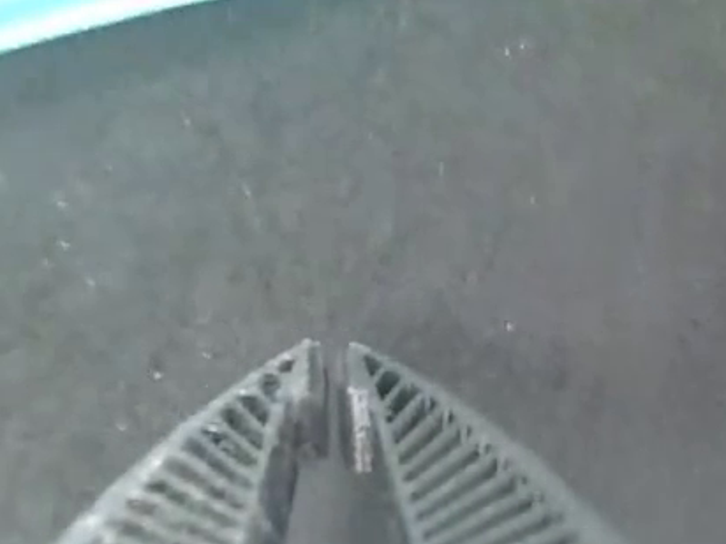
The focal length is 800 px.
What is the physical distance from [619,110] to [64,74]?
10.9cm

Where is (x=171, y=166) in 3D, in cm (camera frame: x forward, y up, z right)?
(15.1, 2.0, -3.6)

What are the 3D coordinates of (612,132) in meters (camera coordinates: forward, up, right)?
(0.162, 0.029, 0.051)

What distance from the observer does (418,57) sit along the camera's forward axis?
0.16m

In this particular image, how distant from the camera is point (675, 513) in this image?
0.15 metres

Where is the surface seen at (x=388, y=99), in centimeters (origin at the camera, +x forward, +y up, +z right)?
(15.8, 3.4, 0.5)

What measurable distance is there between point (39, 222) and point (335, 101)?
5.9 cm

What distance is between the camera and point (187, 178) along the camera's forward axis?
15.1 cm

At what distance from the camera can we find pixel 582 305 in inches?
6.14

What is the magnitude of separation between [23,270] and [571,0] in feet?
0.39

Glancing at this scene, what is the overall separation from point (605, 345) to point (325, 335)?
55mm

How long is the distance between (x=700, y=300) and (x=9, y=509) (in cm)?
13.4

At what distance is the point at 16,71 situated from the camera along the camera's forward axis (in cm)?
15.1

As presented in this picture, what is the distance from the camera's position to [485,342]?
0.15 metres

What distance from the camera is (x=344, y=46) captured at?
0.520ft

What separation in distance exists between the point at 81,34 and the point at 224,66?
2.7 centimetres

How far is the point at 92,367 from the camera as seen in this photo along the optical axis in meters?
0.14

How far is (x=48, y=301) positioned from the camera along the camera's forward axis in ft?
0.48
